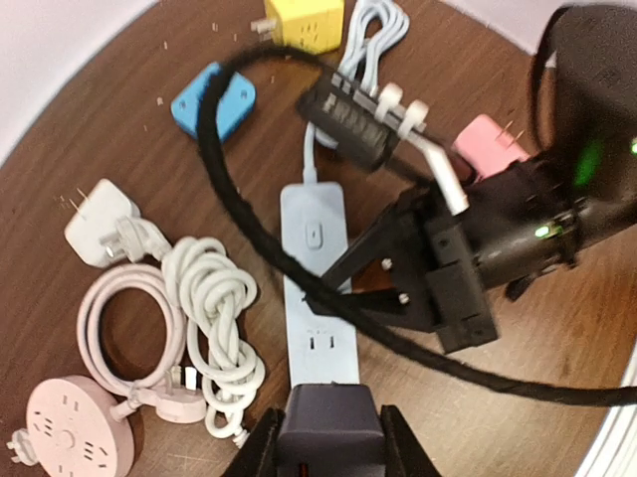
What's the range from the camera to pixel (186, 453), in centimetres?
21.1 cm
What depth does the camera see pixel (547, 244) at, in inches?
5.2 in
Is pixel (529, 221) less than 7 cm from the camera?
no
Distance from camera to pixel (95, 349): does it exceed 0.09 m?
yes
